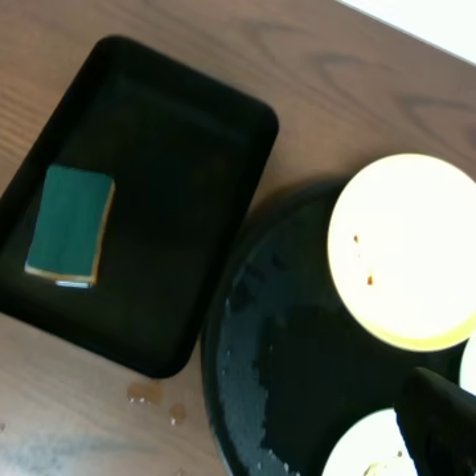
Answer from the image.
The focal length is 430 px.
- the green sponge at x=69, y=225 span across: 54 millimetres
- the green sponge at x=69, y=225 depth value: 346 millimetres
